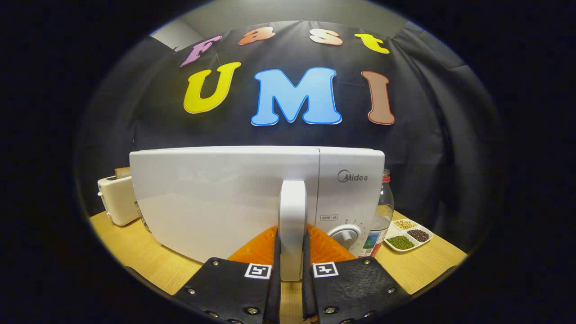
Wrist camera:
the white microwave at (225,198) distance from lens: 5.2in
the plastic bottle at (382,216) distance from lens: 6.8in
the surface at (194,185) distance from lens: 5.2in
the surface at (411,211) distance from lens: 19.3in
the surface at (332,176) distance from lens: 5.0in
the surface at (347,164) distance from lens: 4.9in
